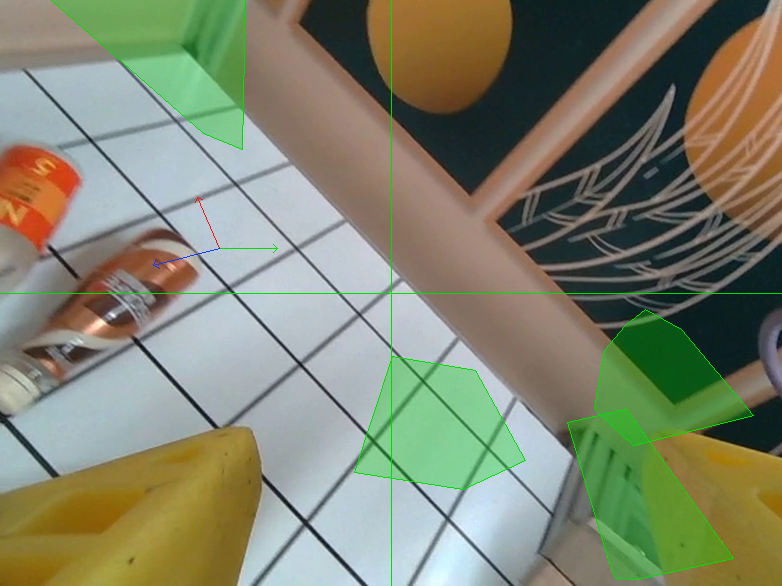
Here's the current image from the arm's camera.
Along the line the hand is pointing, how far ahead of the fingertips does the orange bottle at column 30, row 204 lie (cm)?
roughly 30.4 cm
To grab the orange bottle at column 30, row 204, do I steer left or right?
left
